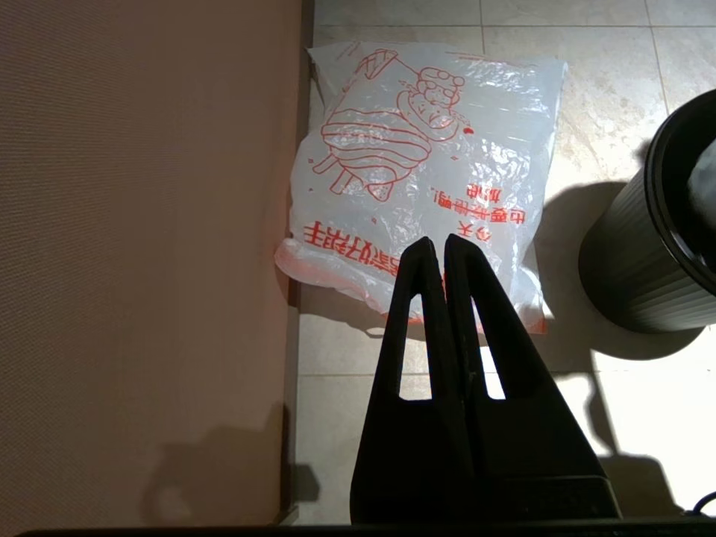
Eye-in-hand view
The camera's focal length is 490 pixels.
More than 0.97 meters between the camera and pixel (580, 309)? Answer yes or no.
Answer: no
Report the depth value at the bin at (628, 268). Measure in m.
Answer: around 0.566 meters
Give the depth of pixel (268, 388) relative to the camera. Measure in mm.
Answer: around 595 millimeters
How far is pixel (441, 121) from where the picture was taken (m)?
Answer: around 0.715 meters
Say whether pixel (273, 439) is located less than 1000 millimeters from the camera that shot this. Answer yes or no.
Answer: yes
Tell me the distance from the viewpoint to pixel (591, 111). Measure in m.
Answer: around 0.865 meters
